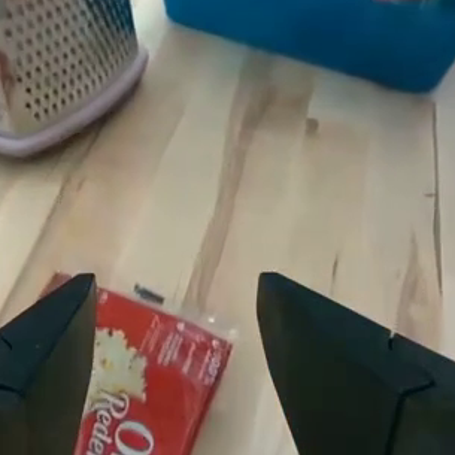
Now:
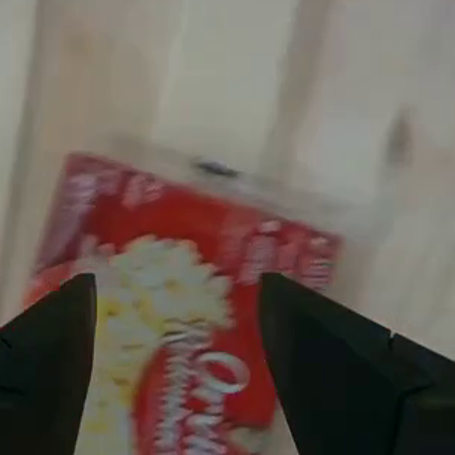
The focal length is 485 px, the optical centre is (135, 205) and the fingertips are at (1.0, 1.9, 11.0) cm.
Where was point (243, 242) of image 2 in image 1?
[161, 337]
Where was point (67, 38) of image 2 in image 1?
[67, 221]
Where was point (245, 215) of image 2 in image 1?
[164, 319]
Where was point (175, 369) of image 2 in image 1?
[97, 434]
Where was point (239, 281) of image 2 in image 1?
[155, 364]
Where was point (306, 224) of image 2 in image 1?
[207, 331]
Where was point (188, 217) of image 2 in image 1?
[123, 316]
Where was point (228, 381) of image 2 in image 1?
[136, 448]
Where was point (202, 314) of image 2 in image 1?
[123, 387]
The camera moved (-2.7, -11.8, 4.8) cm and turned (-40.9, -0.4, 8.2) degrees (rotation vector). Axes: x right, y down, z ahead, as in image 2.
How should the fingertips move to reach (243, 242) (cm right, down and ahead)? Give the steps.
Same point in image 1: (161, 337)
Lens distortion: small
With the camera's turn undone = (161, 337) rotated by (40.9, 0.4, -8.2) degrees = (159, -33)
Shift in y = -33 − 242 = -275 px
Pixels from centre = -33 − 205 = -238 px
Depth = (focal length × move down − pixels from centre × move ahead) / shift = (485 × (-11.8) − (-238) × 4.8) / (-275) = (-5723 − (-1142.4)) / (-275) = -4580.6 / (-275) = 16.7 cm
Right of the camera = (x − centre x) × depth / focal length = (243 − 135) × 16.7 / 485 = 3.7 cm
Down from the camera = (y − centre y) × depth / focal length = (242 − 205) × 16.7 / 485 = 1.3 cm
From the fingertips = (right, down, depth) − fingertips = (3.7, 1.3, 16.7) − (1.0, 1.9, 11.0) = (2.7, -0.6, 5.7) cm
Is that point where the fingertips would close? no
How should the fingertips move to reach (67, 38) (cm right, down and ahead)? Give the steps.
Same point in image 1: (67, 221)
Lens distortion: small
With the camera's turn undone = (67, 221) rotated by (40.9, 0.4, -8.2) degrees = (26, -172)
Shift in y = -172 − 38 = -210 px
Pixels from centre = -172 − 205 = -377 px
Depth = (focal length × move down − pixels from centre × move ahead) / shift = (485 × (-11.8) − (-377) × 4.8) / (-210) = (-5723 − (-1809.6)) / (-210) = -3913.4 / (-210) = 18.6 cm
Right of the camera = (x − centre x) × depth / focal length = (67 − 135) × 18.6 / 485 = -2.6 cm
Down from the camera = (y − centre y) × depth / focal length = (38 − 205) × 18.6 / 485 = -6.4 cm
From the fingertips = (right, down, depth) − fingertips = (-2.6, -6.4, 18.6) − (1.0, 1.9, 11.0) = (-3.6, -8.3, 7.6) cm
Is that point where the fingertips would close? no
